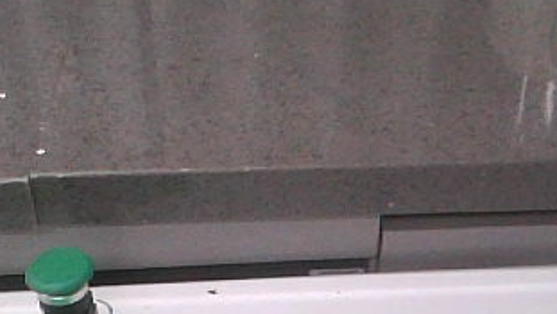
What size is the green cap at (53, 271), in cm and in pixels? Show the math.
Actual size ~ 3.8 cm
Endpoints: (25, 271), (92, 271)
Size in the image = 92 - 25 = 67 px
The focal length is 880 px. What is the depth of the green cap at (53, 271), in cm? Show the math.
Distance from the camera = focal length * actual size / size in the image = 880 * 3.8 / 67 = 49.9 cm
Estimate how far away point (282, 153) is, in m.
0.574
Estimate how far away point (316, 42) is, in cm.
72.1
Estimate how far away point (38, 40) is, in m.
0.721
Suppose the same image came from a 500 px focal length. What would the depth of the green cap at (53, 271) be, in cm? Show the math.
Distance from the camera = focal length * actual size / size in the image = 500 * 3.8 / 67 = 28.4 cm
